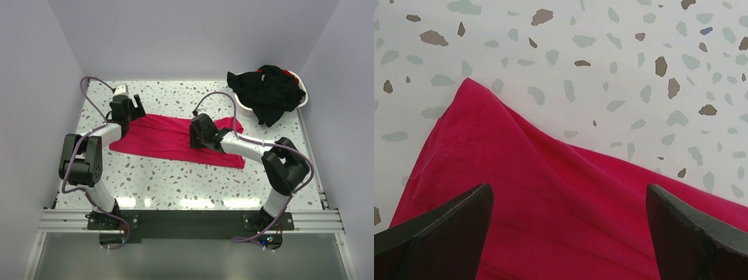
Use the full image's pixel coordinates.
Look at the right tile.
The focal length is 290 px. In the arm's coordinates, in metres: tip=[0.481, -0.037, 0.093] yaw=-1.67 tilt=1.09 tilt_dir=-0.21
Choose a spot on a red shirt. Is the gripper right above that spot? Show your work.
Red shirt: at (564, 223)
Where the gripper would land: (551, 198)
Gap right in the image ≈ 0.011 m
Gap up in the image ≈ -0.018 m
Image right, in the arm's axes = (cos(yaw), sin(yaw)) = (cos(-1.67), sin(-1.67)) = (-0.099, -0.995)
Image up, in the arm's axes = (-sin(yaw), cos(yaw)) = (0.995, -0.099)
Move = gap right × image right + gap up × image up = 0.011 × (-0.099, -0.995) + (-0.018) × (0.995, -0.099) = (-0.019, -0.009) m
Goal = tip + move = (0.481, -0.037) + (-0.019, -0.009) = (0.462, -0.046) m
Distance to move = √((-0.019)² + (-0.009)²) = 0.021 m
Lined up (within 0.02 m)? 0.021 ≥ 0.02, so no
